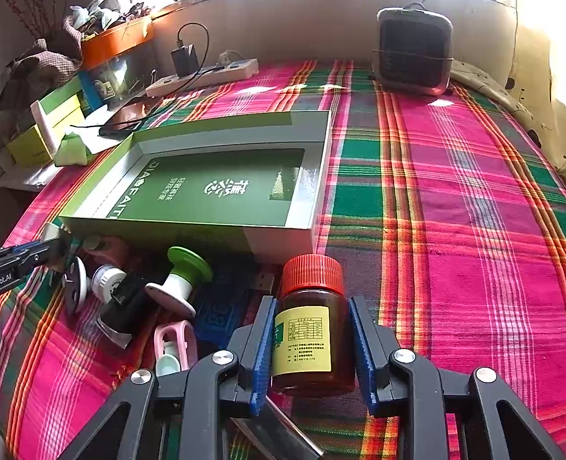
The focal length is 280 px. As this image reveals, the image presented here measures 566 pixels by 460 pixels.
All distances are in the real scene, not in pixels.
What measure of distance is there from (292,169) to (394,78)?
9.95 inches

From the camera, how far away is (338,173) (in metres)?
0.228

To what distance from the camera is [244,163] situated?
25.5 centimetres

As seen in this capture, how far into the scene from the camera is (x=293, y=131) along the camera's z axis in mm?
254

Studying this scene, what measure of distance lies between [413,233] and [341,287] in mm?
94

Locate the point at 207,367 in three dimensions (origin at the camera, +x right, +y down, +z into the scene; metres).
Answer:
(-0.023, 0.041, 0.073)

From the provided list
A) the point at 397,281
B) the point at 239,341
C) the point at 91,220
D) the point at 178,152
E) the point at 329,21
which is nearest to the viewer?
the point at 239,341

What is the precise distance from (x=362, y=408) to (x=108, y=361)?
159 mm

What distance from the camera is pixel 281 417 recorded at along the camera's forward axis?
4.15 inches

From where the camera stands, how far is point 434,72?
301mm

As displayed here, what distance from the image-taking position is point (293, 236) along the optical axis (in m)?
0.145

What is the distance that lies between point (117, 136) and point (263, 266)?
37.3 cm

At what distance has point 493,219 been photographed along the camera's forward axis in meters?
0.168

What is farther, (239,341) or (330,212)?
(330,212)

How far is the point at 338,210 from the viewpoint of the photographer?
0.653 ft

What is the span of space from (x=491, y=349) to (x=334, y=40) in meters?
0.615

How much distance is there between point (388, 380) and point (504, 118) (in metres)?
0.419

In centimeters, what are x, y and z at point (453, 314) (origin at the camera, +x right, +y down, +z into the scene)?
(9.6, 4.8, 13.0)

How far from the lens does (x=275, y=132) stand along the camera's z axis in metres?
0.259

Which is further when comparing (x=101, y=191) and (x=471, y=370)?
(x=101, y=191)

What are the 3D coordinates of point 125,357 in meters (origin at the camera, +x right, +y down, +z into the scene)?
(-0.103, 0.080, 0.143)

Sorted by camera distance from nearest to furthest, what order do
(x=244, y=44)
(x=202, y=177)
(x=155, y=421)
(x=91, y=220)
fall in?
(x=155, y=421) → (x=91, y=220) → (x=202, y=177) → (x=244, y=44)
